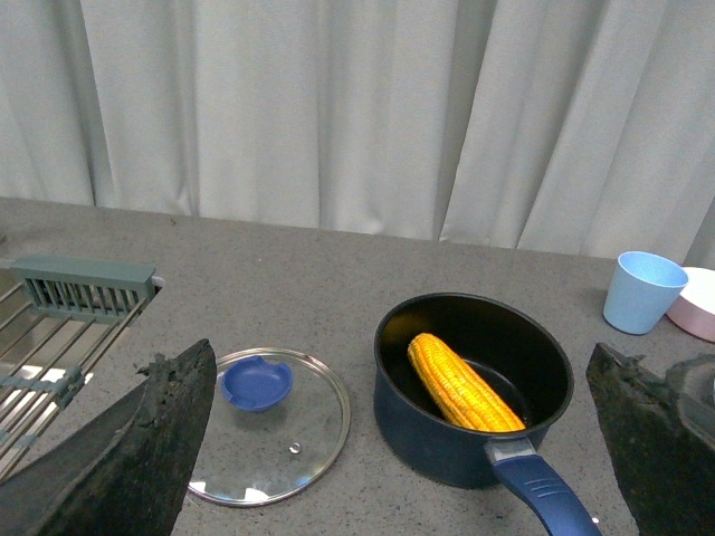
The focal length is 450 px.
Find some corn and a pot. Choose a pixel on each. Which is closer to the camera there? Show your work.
Corn: pixel (470, 404), depth: about 36.8 cm
Pot: pixel (515, 354), depth: about 44.6 cm
Compare the depths: 36.8 < 44.6
Closer to the camera: corn
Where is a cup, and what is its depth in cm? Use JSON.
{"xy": [649, 281], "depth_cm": 50.8}
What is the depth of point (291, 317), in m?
0.55
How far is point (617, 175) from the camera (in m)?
0.65
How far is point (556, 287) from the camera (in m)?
0.64
